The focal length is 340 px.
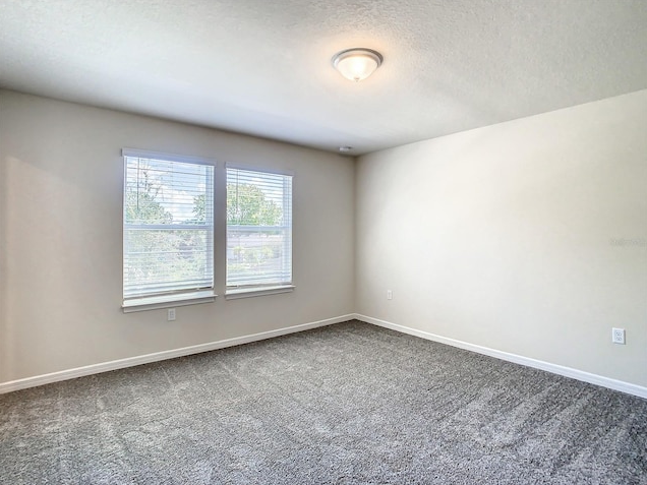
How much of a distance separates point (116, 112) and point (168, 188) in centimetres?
83

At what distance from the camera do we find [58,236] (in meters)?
3.01

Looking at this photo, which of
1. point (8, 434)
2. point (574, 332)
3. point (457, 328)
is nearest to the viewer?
point (8, 434)

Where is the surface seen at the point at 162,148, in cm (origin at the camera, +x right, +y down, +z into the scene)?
(-167, -97, 352)

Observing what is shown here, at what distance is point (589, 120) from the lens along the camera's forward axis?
9.86ft

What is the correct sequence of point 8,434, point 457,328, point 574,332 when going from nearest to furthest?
point 8,434 → point 574,332 → point 457,328

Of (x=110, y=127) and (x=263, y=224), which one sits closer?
(x=110, y=127)

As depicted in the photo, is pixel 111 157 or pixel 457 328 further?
pixel 457 328

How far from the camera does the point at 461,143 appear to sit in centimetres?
395

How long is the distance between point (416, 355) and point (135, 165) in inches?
139

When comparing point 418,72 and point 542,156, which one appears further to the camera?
point 542,156

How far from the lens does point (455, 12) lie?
1822 millimetres

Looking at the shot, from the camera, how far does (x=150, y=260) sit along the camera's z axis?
347 cm

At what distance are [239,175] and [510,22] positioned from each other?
301cm

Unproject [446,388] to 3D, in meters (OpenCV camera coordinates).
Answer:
(1.04, 1.24, 2.89)

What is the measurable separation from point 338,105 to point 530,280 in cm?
255

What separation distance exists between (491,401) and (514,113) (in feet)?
8.64

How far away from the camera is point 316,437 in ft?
7.17

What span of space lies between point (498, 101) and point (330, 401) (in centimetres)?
294

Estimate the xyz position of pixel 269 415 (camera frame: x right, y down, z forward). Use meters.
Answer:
(-0.39, 1.25, 2.46)

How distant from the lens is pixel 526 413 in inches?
98.1

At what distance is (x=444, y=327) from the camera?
4.15m

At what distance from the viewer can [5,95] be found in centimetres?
278
